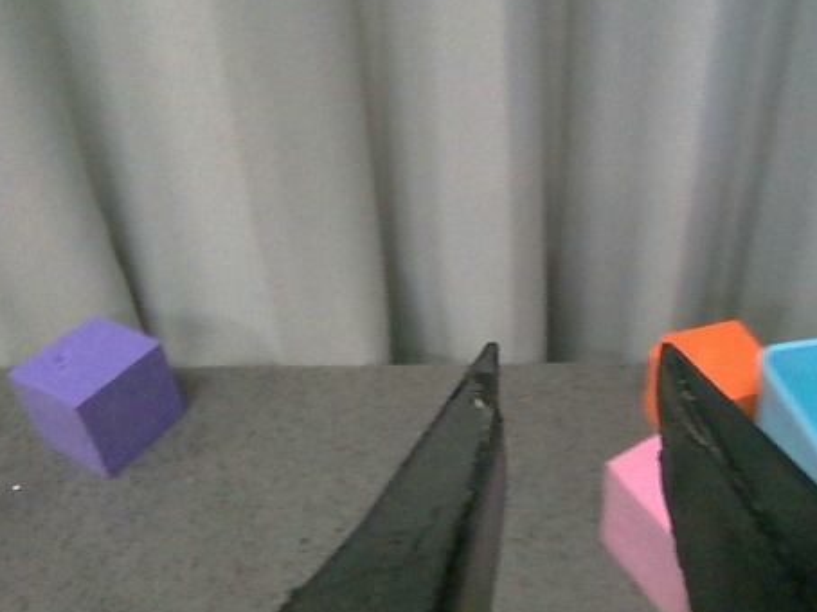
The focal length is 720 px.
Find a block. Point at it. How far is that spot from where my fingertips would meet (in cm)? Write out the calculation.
Where the fingertips would meet: pixel (561, 362), depth: about 10.0 cm
Block: pixel (98, 391), depth: about 42.3 cm
Ahead = object depth - fingertip depth = 42.3 - 10.0 = 32.3 cm
Right of the fingertips: about -25.0 cm
Down from the fingertips: about 9.1 cm
Distance = sqrt(ahead^2 + right^2 + down^2) = sqrt(32.3^2 + (-25.0)^2 + 9.1^2) = 41.8 cm
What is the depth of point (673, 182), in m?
0.465
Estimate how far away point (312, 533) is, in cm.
40.2
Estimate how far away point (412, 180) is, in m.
0.479
